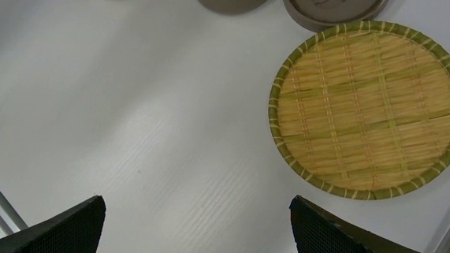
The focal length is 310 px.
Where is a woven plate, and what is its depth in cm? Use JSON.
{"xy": [362, 106], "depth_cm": 30.9}
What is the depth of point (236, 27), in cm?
36.3
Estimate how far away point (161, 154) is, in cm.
36.5
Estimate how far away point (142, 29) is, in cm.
39.5
